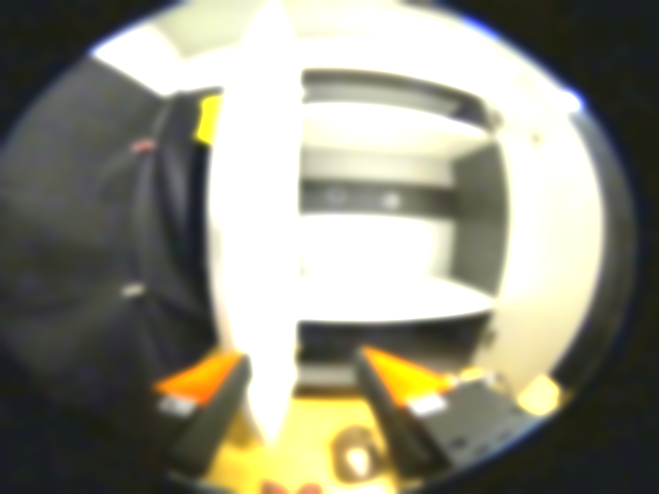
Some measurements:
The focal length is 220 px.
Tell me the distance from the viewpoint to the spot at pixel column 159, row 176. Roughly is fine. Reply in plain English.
Somewhere near 70 cm.
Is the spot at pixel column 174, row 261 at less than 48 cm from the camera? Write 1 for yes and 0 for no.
0
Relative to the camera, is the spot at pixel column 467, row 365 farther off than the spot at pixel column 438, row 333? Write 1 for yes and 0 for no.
0
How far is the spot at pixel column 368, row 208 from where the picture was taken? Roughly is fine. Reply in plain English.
I'd estimate 64 cm.
